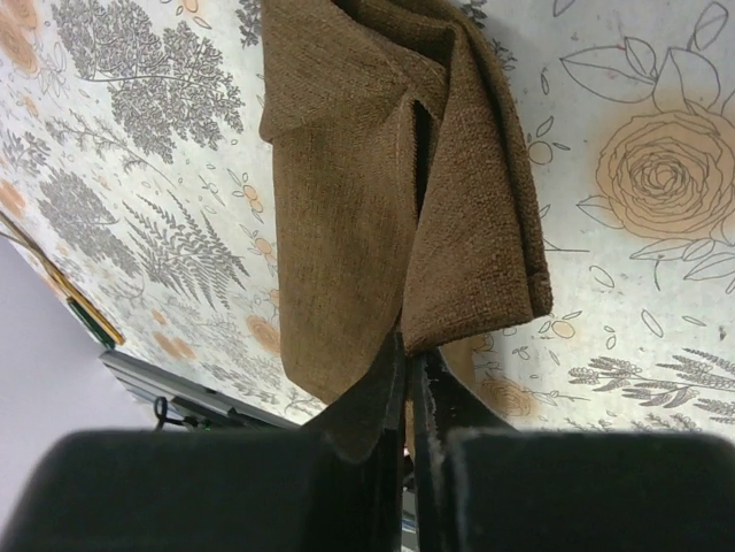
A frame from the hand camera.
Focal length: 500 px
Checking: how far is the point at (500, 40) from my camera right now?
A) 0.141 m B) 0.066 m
A

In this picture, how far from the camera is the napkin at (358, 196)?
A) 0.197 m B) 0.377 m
A

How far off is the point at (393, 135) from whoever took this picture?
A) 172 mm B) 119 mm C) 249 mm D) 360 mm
A

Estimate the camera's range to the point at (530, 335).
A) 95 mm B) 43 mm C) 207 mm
C

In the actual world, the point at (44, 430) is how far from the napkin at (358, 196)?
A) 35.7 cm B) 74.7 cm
B

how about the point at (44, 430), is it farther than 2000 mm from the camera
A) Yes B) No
B

